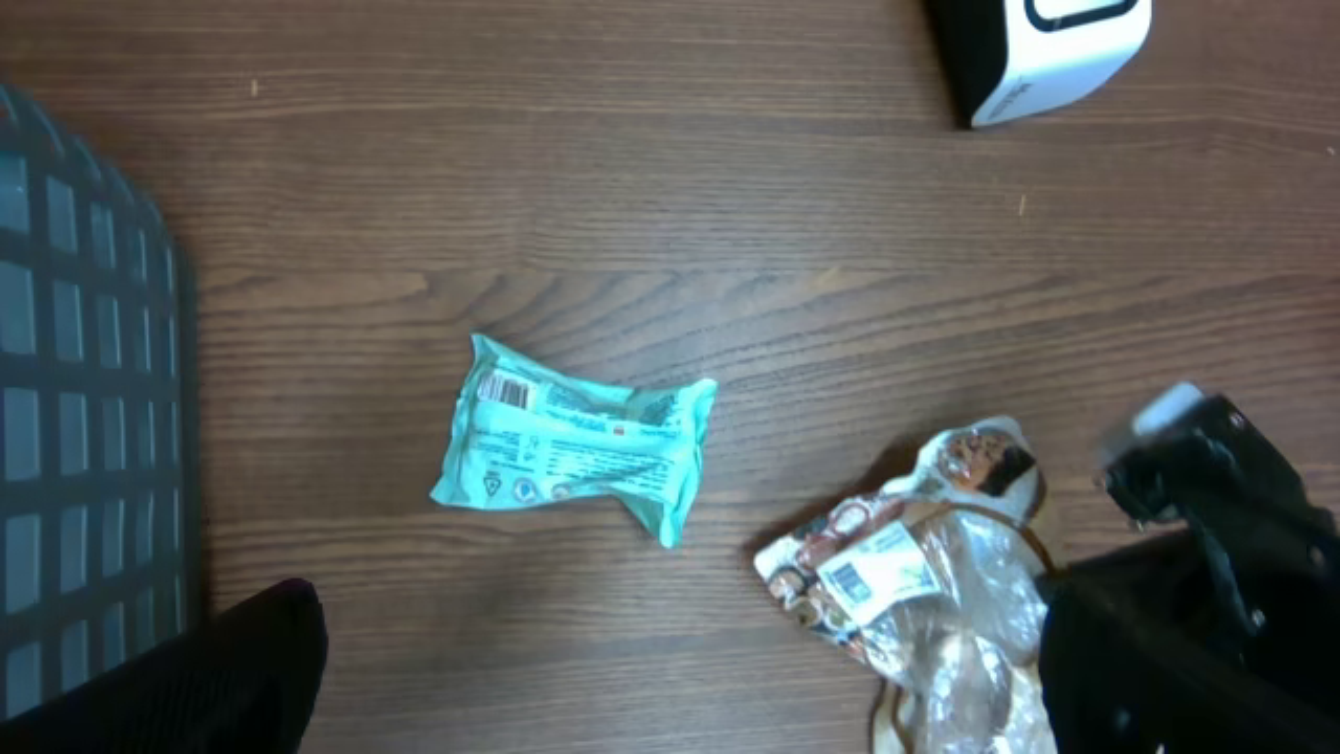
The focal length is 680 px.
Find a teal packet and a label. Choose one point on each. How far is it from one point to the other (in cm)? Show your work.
Teal packet: at (560, 438), depth ≈ 32.6 cm
Label: at (876, 574), depth ≈ 34.8 cm
Gap in the image plane ≈ 17.4 cm
Depth gap = 34.8 - 32.6 = 2.2 cm
Distance = √(gap in the image plane² + depth gap²) = √(17.4² + 2.2²) = 17.5 cm
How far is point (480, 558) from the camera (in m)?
0.345
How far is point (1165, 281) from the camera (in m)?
0.421
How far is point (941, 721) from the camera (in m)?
0.376
